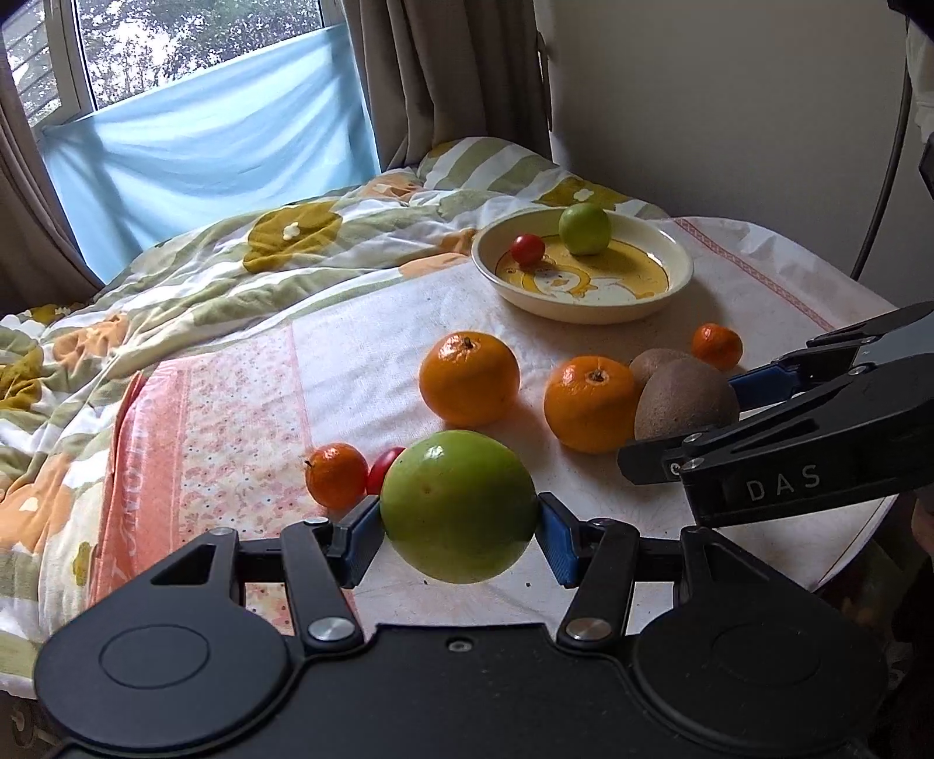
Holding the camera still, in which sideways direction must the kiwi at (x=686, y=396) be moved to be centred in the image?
left
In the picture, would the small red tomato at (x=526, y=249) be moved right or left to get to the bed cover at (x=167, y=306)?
left
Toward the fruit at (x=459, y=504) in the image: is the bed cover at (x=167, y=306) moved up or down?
down
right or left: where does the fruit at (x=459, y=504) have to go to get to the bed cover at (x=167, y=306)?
left
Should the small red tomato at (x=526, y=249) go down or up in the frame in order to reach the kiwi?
down
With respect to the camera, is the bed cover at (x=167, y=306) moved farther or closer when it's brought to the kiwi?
closer
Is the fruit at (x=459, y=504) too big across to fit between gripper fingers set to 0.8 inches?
yes
